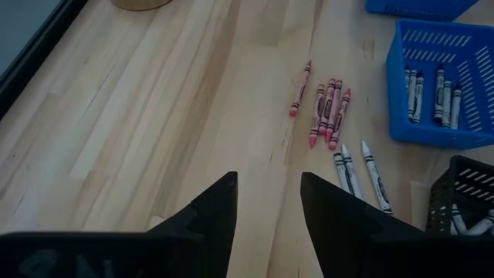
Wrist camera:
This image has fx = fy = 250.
Question: In the camera image, which way should you not move to go from the thin grey paper-wrapped crayon at <440, 74> toward the pinkish-red crayon at <294, 108>, right or left?
Answer: right

Question: To push the thin grey paper-wrapped crayon at <440, 74> aside, should the gripper travel along the right or left part of the frame?
Answer: right

Question: If the image is given a quarter turn counterclockwise, would the pinkish-red crayon at <294, 108> end up below or above the grey-white crayon at <381, 195>?
Answer: below

